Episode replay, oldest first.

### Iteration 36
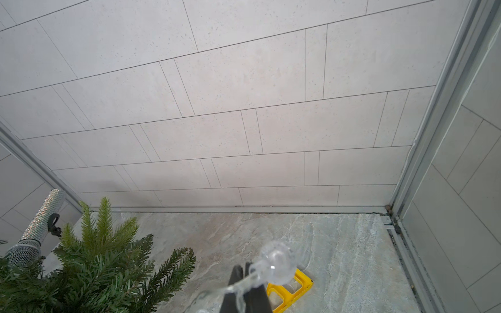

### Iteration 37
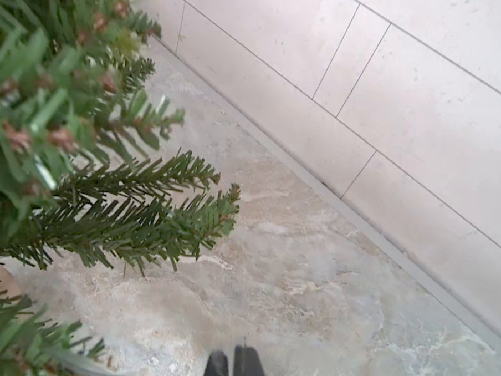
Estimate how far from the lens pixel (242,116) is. 53 centimeters
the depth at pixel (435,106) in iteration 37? 38 centimeters
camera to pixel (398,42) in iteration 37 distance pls 37 centimeters
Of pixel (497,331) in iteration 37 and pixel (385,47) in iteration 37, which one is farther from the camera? Pixel (497,331) in iteration 37
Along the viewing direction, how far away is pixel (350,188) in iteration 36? 58 centimeters
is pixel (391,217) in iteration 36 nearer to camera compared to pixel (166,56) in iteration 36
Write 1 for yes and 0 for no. 0
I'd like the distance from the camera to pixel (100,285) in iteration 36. 26 centimeters
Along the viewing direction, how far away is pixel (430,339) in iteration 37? 41 centimeters
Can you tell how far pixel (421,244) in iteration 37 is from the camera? 47 centimeters
